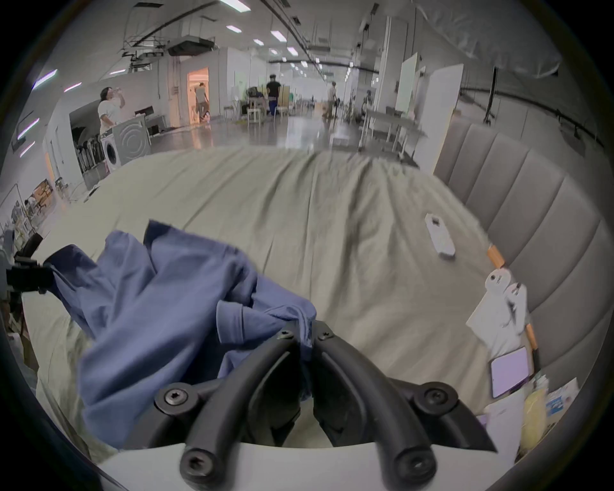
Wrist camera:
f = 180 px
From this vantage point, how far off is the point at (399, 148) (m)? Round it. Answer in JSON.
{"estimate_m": 3.21}
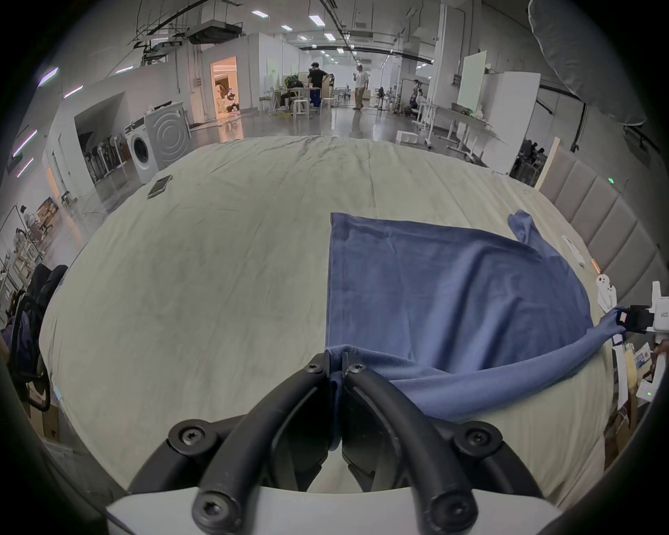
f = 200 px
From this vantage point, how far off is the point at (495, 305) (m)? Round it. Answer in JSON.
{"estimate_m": 0.24}
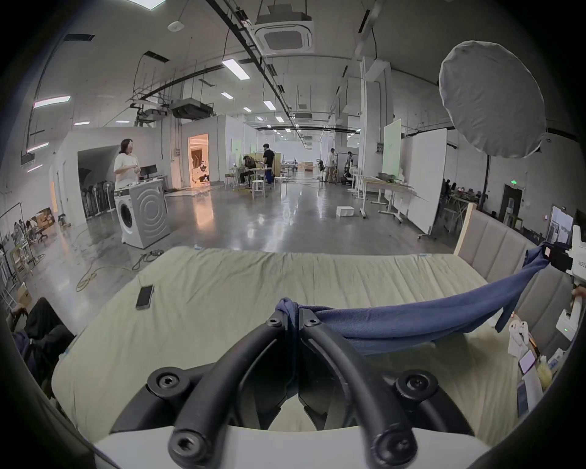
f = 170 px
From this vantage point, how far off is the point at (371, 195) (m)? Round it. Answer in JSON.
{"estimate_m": 4.81}
